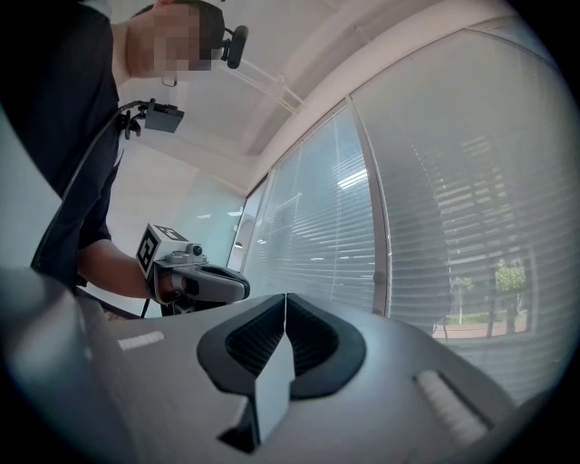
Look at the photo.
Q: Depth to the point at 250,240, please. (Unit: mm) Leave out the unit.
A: 1184
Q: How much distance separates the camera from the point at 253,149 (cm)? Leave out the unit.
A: 243.0
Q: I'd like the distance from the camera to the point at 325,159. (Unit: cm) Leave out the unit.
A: 70.4
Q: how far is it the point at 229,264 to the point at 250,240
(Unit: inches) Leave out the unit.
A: 36.4
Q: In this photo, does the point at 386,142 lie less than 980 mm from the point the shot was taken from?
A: yes
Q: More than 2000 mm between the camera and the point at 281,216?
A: no
